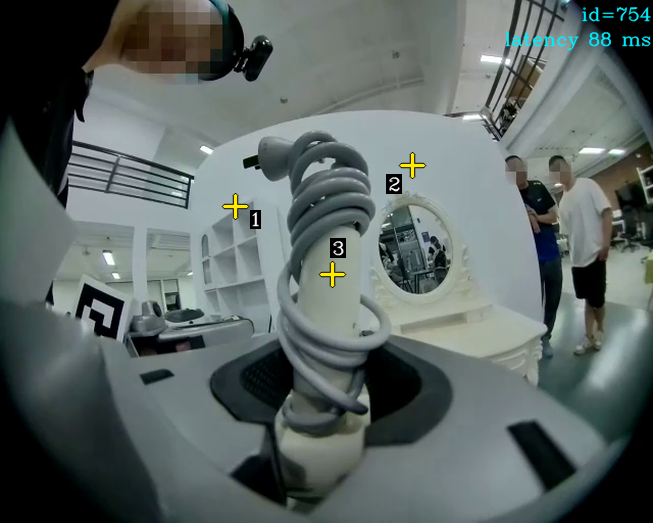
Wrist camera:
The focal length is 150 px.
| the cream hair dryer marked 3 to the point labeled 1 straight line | 1925 millimeters |
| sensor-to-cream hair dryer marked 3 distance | 80 millimeters |
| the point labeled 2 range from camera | 872 millimeters |
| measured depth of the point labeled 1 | 1560 millimeters |
